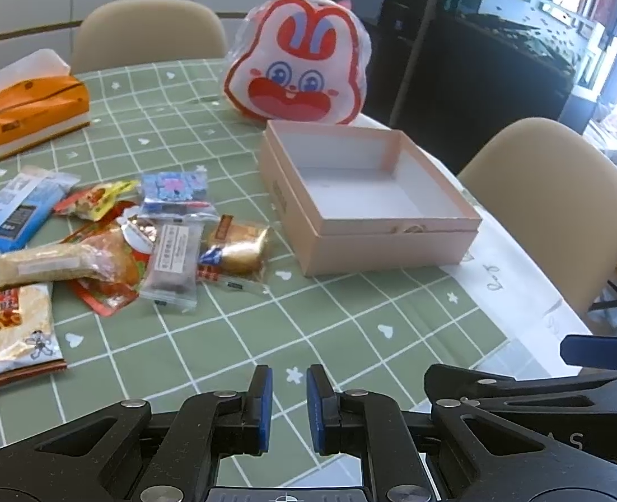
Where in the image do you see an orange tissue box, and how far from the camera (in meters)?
[32,111], 0.449 meters

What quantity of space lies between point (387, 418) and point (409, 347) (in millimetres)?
293

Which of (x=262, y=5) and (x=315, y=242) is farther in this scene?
(x=262, y=5)

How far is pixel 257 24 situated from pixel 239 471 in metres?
0.56

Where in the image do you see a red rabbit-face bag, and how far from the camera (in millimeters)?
[300,66], 566 millimeters

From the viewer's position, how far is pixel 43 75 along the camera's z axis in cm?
46.3

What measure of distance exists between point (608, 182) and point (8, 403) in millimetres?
971

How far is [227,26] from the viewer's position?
4.537 feet

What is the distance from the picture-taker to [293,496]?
0.194 ft

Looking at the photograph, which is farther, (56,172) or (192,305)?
(56,172)

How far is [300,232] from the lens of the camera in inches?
16.08

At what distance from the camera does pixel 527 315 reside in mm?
442

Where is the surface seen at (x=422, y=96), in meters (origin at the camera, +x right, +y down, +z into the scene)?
(0.705, -0.954, 2.398)

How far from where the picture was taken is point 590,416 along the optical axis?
102 millimetres

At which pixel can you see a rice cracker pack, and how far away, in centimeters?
[12, 335], 26.0 centimeters

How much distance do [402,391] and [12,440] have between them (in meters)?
0.31

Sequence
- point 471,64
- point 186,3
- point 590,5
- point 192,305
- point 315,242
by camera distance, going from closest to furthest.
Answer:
point 192,305 → point 315,242 → point 186,3 → point 471,64 → point 590,5

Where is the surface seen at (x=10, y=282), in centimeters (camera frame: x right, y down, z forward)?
(-26.2, 2.5, 30.2)

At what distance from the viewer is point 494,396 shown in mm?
148

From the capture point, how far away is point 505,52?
1833 mm
